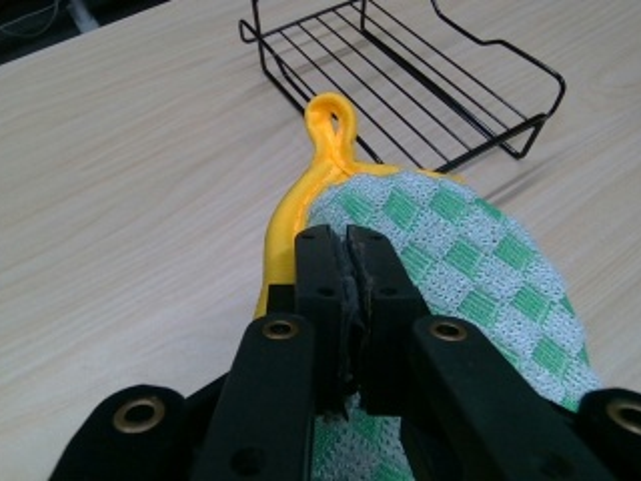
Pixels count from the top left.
[request] how far is the surface at (537, 183) from the surface at (261, 167) in real life
Options: 401 millimetres | 196 millimetres | 281 millimetres
[reply] 196 millimetres
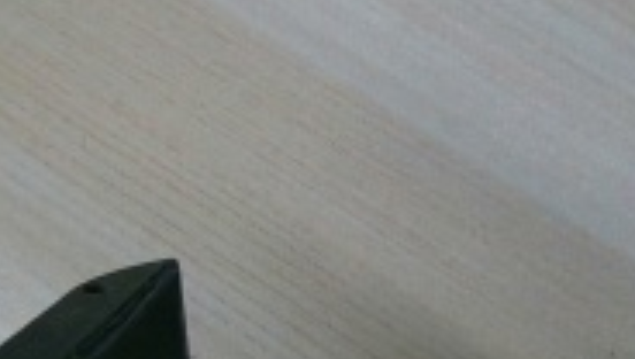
[request] how far is the surface at (53, 181) from the surface at (146, 129) in real life
Options: 20 millimetres | 34 millimetres
[reply] 20 millimetres
